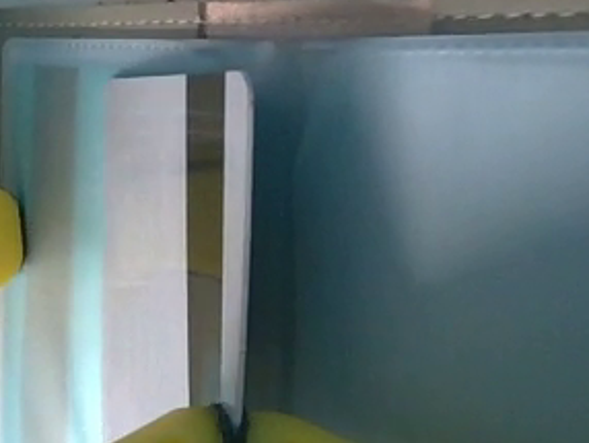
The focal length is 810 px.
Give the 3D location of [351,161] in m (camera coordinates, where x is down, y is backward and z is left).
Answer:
(-0.008, -0.109, -0.007)

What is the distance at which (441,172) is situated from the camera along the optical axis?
0.102 meters

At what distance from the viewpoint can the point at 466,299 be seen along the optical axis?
0.102 meters

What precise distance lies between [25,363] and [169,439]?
0.076 metres

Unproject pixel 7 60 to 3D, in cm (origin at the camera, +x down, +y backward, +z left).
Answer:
(-3.1, -15.2, 5.6)

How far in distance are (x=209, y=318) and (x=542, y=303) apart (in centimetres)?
4.3

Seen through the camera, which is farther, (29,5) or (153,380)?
(29,5)

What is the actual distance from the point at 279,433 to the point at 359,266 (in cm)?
3.2

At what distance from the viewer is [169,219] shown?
11.7 centimetres

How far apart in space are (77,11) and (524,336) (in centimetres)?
9.3

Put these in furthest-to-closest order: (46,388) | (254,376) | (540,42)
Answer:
(46,388)
(254,376)
(540,42)

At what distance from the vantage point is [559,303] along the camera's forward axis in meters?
0.096

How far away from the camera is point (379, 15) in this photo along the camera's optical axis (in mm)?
104

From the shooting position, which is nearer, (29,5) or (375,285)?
(375,285)

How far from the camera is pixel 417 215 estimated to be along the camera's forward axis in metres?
0.105

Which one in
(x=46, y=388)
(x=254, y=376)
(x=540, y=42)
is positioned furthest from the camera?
(x=46, y=388)

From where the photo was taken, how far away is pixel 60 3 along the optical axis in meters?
0.143

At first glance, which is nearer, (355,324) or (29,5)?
(355,324)

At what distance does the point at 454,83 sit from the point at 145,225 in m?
0.051

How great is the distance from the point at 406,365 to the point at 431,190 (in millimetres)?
23

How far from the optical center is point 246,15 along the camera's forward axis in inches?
4.62

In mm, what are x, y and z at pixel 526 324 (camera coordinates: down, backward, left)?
(12, -98, -27)

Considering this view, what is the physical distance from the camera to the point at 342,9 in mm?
107
